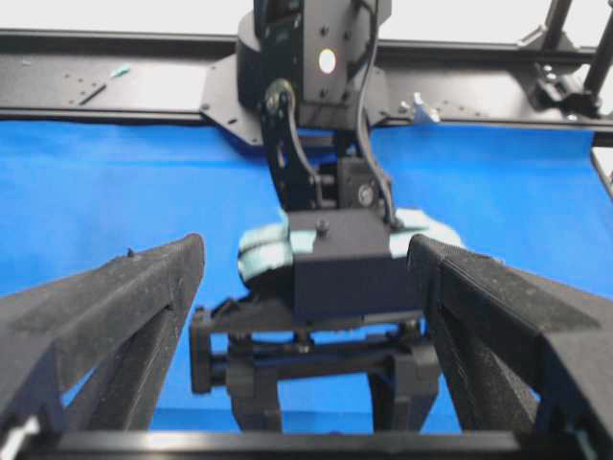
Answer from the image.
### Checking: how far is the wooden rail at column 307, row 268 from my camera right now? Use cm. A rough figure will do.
No wooden rail in view.

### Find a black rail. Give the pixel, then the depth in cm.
column 116, row 86, 70 centimetres

